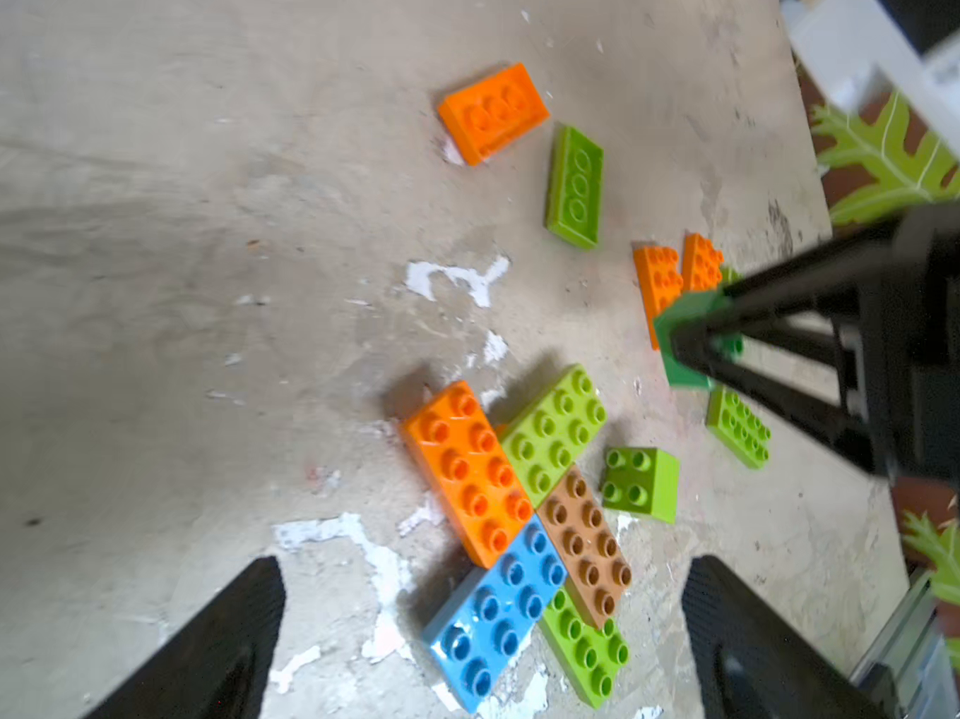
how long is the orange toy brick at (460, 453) Around 6.3 cm
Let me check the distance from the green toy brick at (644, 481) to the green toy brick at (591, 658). Around 8.0 cm
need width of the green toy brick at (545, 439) Around 3.2 cm
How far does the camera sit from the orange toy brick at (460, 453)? Around 18.7 cm
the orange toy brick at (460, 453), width Around 3.2 cm
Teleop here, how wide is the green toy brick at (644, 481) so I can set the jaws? Around 3.8 cm
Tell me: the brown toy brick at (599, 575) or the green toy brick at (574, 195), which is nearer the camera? The brown toy brick
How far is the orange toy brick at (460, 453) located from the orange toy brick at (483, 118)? Around 15.3 cm
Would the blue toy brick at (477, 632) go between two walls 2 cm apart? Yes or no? No
